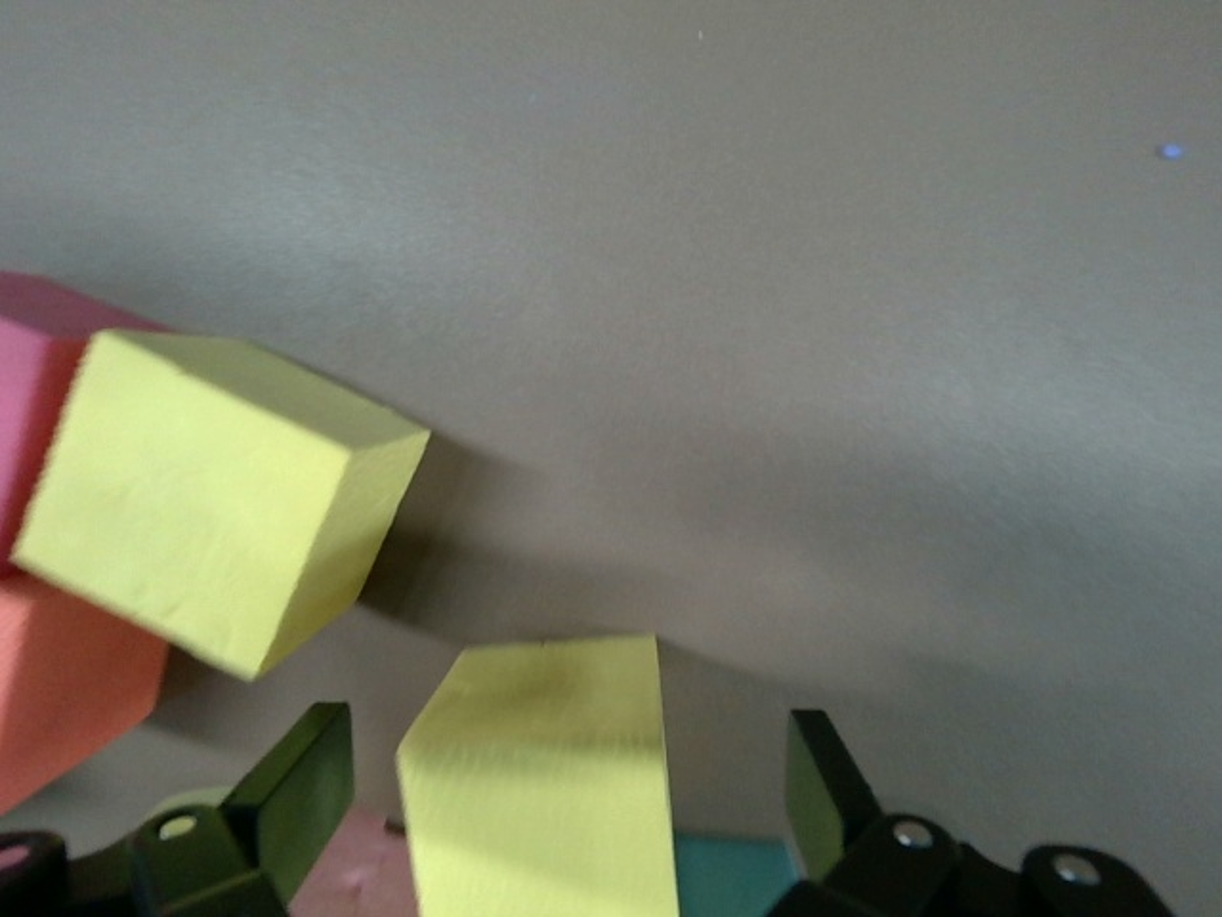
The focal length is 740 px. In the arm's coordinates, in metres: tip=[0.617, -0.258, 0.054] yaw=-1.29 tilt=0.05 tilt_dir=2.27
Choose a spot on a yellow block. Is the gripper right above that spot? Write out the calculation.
Yellow block: at (545, 784)
Where the gripper would land: (570, 746)
Offset right in the picture: about -0.006 m
Offset up in the picture: about -0.008 m
Picture right, in the arm's axes = (cos(yaw), sin(yaw)) = (cos(-1.29), sin(-1.29)) = (0.277, -0.961)
Picture up, in the arm's axes = (-sin(yaw), cos(yaw)) = (0.961, 0.277)
Move = offset right * picture right + offset up * picture up = -0.006 * (0.277, -0.961) + (-0.008) * (0.961, 0.277) = (-0.009, 0.004) m
Target = tip + move = (0.617, -0.258) + (-0.009, 0.004) = (0.608, -0.254) m
Length of the move = sqrt((-0.009)^2 + 0.004^2) = 0.010 m
Lined up (within 0.02 m)? 0.010 < 0.02, so yes
